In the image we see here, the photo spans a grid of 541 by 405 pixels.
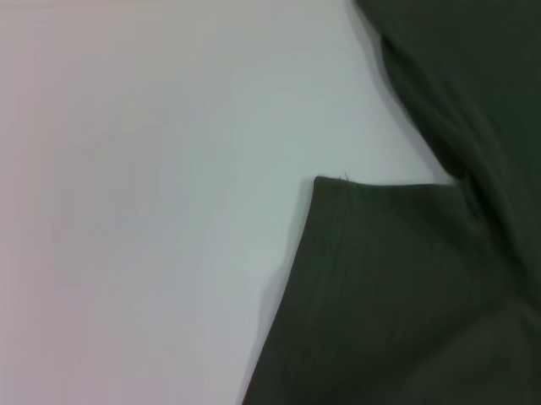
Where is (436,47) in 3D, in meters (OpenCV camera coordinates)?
(0.117, -0.109, 0.356)

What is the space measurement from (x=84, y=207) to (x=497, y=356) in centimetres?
22.4

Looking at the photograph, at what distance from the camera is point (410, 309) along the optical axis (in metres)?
0.263

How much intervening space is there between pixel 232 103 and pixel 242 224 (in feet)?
0.283

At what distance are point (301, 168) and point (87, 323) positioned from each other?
0.142m

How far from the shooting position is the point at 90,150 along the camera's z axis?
0.976 ft

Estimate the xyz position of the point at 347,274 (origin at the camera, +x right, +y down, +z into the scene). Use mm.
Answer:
(43, 36, 268)

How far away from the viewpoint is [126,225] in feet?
0.899

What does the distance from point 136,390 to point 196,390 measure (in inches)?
1.05

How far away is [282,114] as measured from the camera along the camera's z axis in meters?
0.320

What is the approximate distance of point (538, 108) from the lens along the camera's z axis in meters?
0.335

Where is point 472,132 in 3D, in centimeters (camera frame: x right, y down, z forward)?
(12.6, -4.5, 31.5)

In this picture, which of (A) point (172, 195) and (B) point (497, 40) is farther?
(B) point (497, 40)

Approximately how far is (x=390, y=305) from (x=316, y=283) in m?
0.039

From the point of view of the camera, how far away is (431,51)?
0.353 metres

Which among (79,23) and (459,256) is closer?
(459,256)

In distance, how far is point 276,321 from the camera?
25.3 cm

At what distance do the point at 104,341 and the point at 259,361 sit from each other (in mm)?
73

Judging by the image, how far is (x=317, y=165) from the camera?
0.302 m

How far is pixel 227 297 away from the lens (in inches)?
10.12

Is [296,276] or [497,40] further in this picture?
[497,40]
